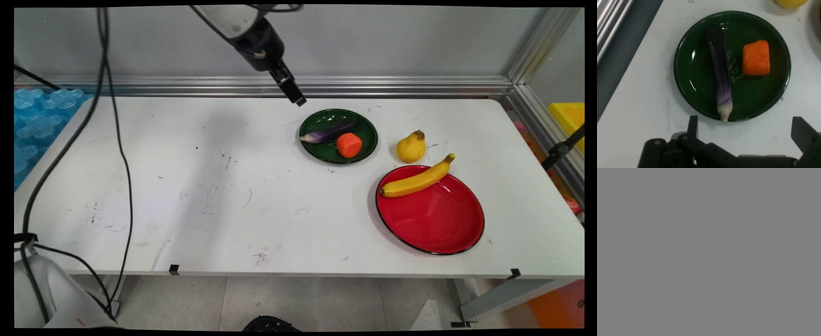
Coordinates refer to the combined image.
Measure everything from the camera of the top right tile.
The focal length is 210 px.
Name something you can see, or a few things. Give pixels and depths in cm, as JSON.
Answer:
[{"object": "orange block", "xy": [756, 57], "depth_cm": 37.9}, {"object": "green plate", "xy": [698, 59], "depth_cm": 43.5}, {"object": "eggplant", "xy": [720, 75], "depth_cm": 38.3}]

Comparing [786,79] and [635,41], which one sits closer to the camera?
[786,79]

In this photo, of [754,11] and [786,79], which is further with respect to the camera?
[754,11]

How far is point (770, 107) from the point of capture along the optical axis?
1.239 ft

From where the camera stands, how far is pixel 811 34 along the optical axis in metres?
0.439

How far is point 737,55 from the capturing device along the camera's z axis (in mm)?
431

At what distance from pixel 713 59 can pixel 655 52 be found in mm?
136

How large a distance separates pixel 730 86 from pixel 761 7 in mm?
205

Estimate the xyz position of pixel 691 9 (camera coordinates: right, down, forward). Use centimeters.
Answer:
(-4.0, -16.5, 47.2)

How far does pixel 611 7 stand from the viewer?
18.50 inches

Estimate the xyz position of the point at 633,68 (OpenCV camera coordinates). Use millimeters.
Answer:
(-160, -32, 448)

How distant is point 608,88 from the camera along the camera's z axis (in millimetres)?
449

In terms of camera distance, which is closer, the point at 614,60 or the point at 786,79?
the point at 786,79

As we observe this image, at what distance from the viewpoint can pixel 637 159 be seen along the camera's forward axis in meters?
0.404

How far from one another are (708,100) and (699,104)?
23 millimetres

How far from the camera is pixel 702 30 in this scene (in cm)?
43.7

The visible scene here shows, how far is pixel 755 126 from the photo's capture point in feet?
1.320

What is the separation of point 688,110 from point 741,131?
0.111m
